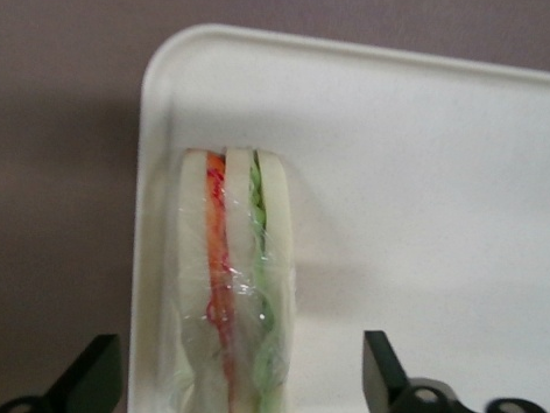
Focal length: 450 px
The image puts the cream tray at (491, 205) at a depth of 23.4 centimeters.
Out of the wrapped sandwich at (235, 301) and the spot at (453, 232), closest to the camera is the wrapped sandwich at (235, 301).
In this image, the depth of the spot at (430, 127) is roughly 22.5 centimeters.
Along the camera's viewing axis, the spot at (495, 363) is 25.6 centimeters out.
The range from the camera to the spot at (2, 43) is 22.4 centimeters.
